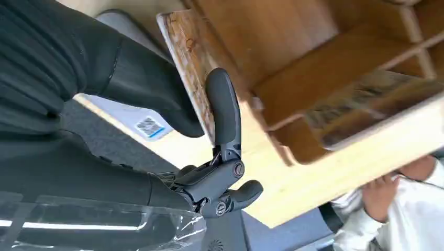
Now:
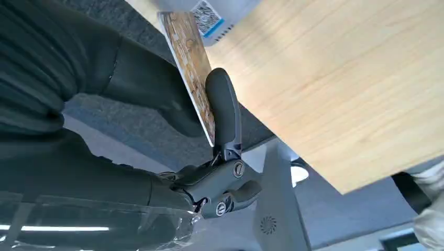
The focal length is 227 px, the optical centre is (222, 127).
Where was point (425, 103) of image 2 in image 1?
[321, 165]
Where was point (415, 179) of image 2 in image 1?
[333, 204]
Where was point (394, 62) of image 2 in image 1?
hidden
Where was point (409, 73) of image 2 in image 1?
hidden
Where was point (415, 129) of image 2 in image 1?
[318, 181]
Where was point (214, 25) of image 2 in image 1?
[158, 129]
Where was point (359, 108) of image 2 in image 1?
[276, 170]
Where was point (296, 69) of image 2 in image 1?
hidden
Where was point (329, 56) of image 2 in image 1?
[249, 140]
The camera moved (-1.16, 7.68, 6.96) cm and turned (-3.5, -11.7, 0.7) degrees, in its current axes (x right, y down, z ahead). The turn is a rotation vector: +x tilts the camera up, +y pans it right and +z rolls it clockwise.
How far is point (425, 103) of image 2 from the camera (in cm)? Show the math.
Match in image 1: (321, 165)
Lens distortion: small
With the camera's turn undone = (321, 165) rotated by (3.5, 11.7, -0.7) degrees = (382, 153)
Disparity in y = 153 − 103 = 50 px
Pixels from centre = 153 − 127 = 26 px
Depth = (focal length × move down − pixels from centre × move ahead) ÷ disparity = (227 × 7.68 − 26 × 6.96) ÷ 50 = (1743.36 − 180.96) ÷ 50 = 1562.4 ÷ 50 = 31.2 cm
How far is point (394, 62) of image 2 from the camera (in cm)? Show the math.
Match in image 1: hidden, so can't triangulate
Estimated depth ≈ 25.9 cm
